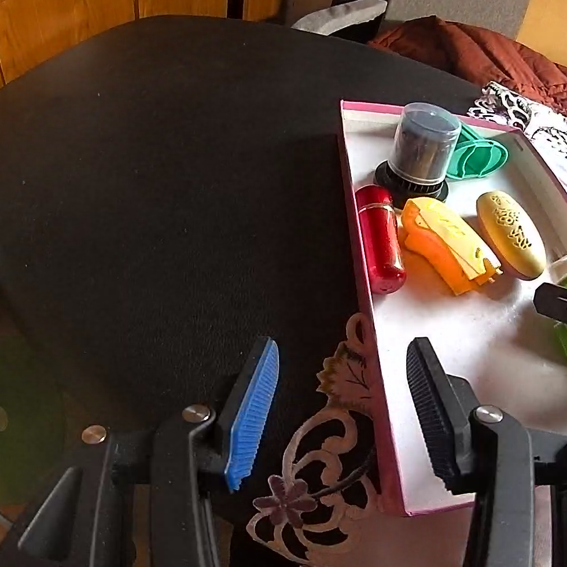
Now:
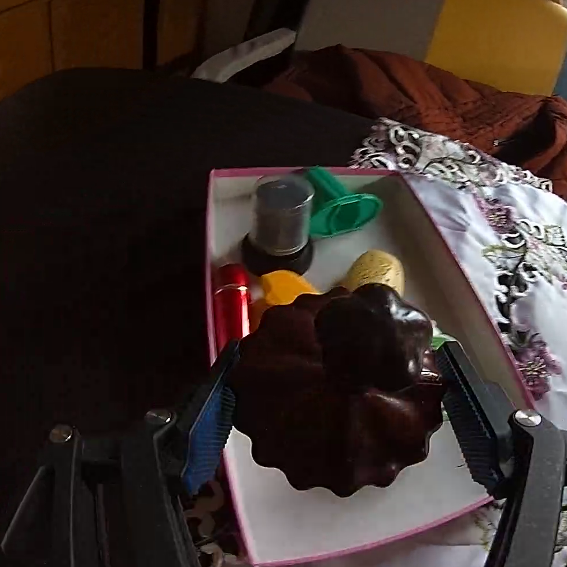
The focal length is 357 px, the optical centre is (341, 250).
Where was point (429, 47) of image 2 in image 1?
[520, 28]
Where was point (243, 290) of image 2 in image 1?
[390, 210]
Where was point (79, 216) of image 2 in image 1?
[187, 135]
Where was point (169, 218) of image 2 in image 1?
[291, 144]
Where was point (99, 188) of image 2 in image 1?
[209, 112]
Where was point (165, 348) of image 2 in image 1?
[293, 267]
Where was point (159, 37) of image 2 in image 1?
out of view
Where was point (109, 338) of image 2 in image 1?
[225, 253]
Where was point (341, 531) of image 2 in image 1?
hidden
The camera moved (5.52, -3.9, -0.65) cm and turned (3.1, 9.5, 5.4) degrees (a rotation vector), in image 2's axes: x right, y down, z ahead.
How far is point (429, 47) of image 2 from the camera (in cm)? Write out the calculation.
Match in image 1: (520, 28)
Lens distortion: too large to triangulate
Depth by eye ≈ 83.9 cm
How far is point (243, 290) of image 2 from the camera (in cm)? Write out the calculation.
Match in image 1: (390, 210)
Lens distortion: small
With the camera's turn undone = (390, 210) rotated by (-3.1, -9.5, -5.4) degrees = (327, 228)
Parallax in x = 327 − 243 = 84 px
Pixels from centre = 327 − 341 = -14 px
Depth = (focal length × move right − pixels from centre × move ahead) / parallax = (357 × 5.52 − (-14) × (-0.65)) / 84 = (1970.64 − 9.1) / 84 = 1961.54 / 84 = 23.4 cm
